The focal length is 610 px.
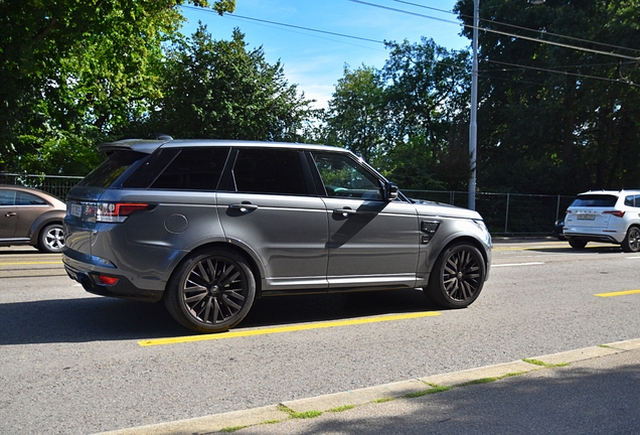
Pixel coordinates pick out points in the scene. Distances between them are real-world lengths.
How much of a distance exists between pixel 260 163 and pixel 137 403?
2950 mm

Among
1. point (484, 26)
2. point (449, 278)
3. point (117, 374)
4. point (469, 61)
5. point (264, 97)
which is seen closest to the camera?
point (117, 374)

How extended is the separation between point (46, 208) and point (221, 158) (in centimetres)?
873

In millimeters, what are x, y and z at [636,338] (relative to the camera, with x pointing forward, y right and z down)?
(6246, 3235, 1239)

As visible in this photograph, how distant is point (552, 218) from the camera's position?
92.2 ft

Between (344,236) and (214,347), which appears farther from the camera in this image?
(344,236)

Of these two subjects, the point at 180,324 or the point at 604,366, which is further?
the point at 180,324

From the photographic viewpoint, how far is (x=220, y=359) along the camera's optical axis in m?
5.14

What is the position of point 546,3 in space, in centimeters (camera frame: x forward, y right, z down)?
(3281, 1219, -1148)

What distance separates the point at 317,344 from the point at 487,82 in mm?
35295

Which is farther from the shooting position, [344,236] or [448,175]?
[448,175]

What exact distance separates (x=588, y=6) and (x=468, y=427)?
32.1m

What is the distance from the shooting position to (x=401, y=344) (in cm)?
582

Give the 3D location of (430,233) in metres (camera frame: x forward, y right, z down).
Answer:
(7.26, 1.31, 0.19)

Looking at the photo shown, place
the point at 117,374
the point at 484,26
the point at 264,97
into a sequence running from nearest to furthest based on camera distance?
the point at 117,374, the point at 264,97, the point at 484,26

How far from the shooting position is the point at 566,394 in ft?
14.5

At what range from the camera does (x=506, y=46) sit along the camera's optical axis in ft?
121

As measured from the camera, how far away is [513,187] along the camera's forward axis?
1198 inches

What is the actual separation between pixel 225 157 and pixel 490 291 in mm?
4879

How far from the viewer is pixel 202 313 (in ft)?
19.3

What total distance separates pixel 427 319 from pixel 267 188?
241cm

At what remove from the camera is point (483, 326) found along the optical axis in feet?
22.0

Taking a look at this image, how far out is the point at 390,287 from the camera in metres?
7.02
